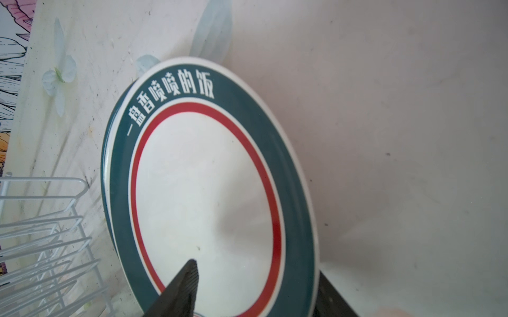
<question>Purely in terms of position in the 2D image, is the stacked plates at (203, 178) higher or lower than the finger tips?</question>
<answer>In the 2D image, the stacked plates at (203, 178) appears higher than the finger tips.</answer>
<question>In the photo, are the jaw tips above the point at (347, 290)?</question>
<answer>Yes.</answer>
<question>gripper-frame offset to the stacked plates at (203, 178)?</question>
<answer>It's 0.028 m to the left, 0.030 m up and 0.038 m forward.</answer>
